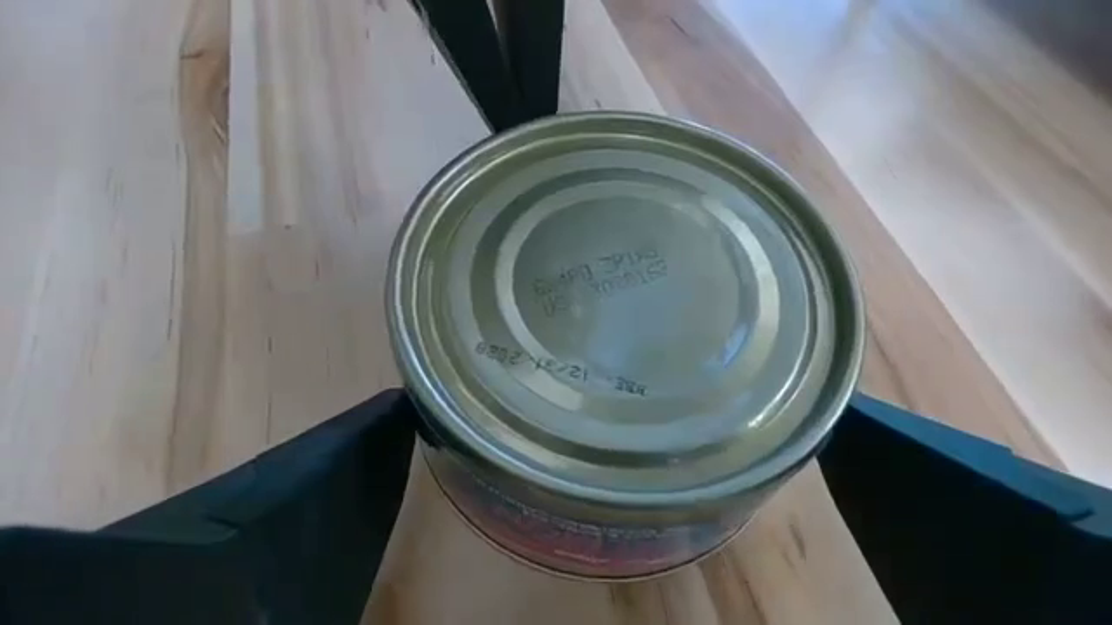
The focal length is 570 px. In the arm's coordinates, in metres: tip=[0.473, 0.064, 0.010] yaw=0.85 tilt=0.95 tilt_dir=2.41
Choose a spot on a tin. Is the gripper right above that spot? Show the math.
Tin: pixel (628, 315)
Going straight down, the gripper lands at: (619, 408)
Offset right in the image ≈ 0.000 m
Offset up in the image ≈ 0.004 m
Image right, in the arm's axes = (cos(yaw), sin(yaw)) = (cos(0.85), sin(0.85)) = (0.660, 0.751)
Image up, in the arm's axes = (-sin(yaw), cos(yaw)) = (-0.751, 0.660)
Move = offset right × image right + offset up × image up = 0.000 × (0.660, 0.751) + 0.004 × (-0.751, 0.660) = (-0.003, 0.003) m
Target = tip + move = (0.473, 0.064) + (-0.003, 0.003) = (0.470, 0.067) m
Distance to move = √((-0.003)² + 0.003²) = 0.004 m
Lined up (within 0.02 m)? 0.004 < 0.02, so yes
